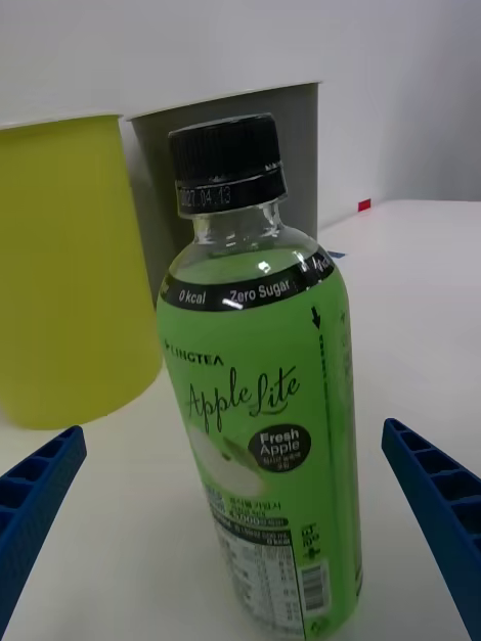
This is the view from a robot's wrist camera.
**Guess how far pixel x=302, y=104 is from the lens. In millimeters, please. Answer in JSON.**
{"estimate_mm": 378}

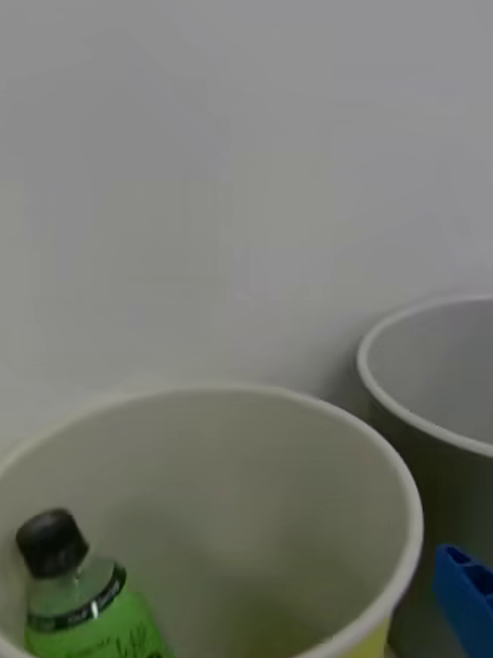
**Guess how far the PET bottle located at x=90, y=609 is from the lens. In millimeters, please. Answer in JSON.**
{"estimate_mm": 288}

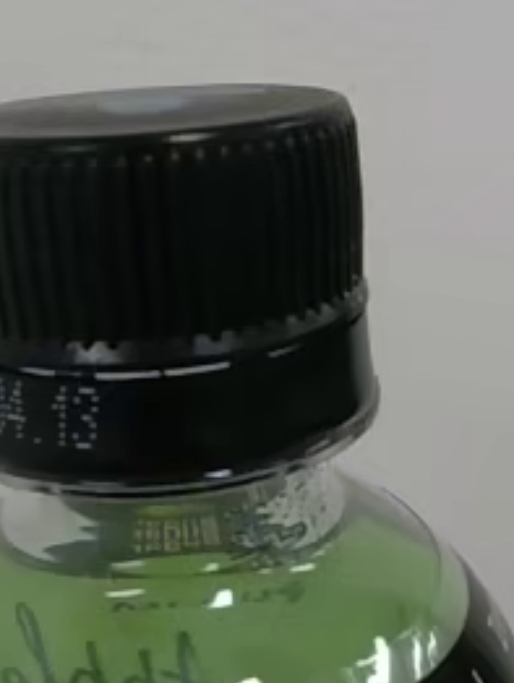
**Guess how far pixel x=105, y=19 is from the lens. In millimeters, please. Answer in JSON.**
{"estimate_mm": 203}

